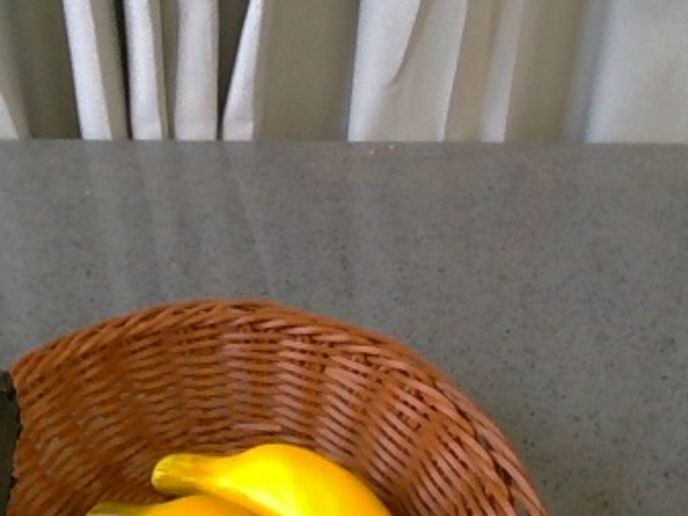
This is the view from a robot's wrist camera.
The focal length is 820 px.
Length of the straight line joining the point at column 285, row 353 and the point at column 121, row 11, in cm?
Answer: Looks like 35.3 cm.
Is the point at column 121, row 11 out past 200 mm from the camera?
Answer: yes
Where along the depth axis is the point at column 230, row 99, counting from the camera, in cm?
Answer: The depth is 61.5 cm.
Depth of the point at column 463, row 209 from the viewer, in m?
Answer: The point at column 463, row 209 sits about 0.570 m away.
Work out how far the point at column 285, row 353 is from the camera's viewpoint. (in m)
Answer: It's about 0.370 m away.
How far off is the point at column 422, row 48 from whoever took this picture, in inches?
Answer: Close to 22.9 in.
